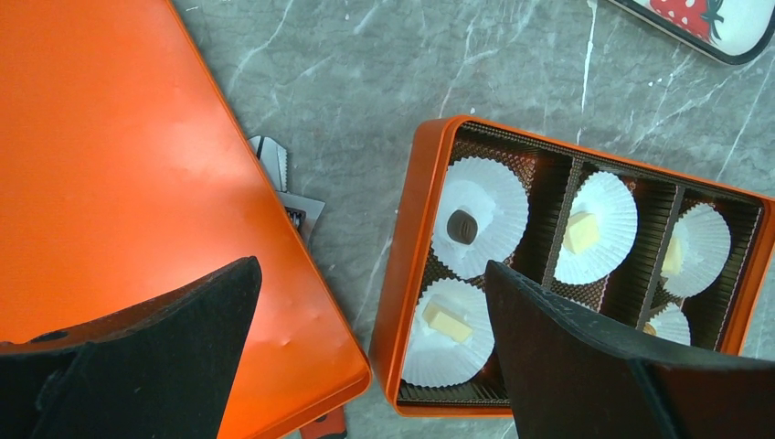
From the camera's view, if a tape measure were pulled out from the gripper to reach the white pleated paper cup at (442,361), which way would it extend, left or right?
=> right
Would it be wrong to say the gripper is to the right of the white pleated paper cup in the wrist camera image?
=> yes
Suppose the image is cut down the middle and the two halves trade places. Would the part of the orange box at (550,164) then sit in the right-hand half?
=> no
